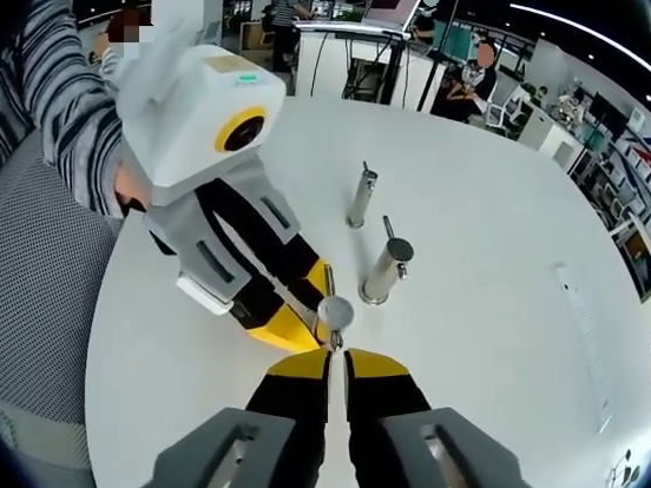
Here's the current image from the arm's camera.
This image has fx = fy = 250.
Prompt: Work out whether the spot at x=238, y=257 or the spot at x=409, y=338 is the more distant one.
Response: the spot at x=409, y=338

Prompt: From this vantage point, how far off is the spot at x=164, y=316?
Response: 0.169 m

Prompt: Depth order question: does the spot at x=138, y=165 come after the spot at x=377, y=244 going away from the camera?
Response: nope

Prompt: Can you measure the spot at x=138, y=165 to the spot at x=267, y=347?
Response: 0.147 m

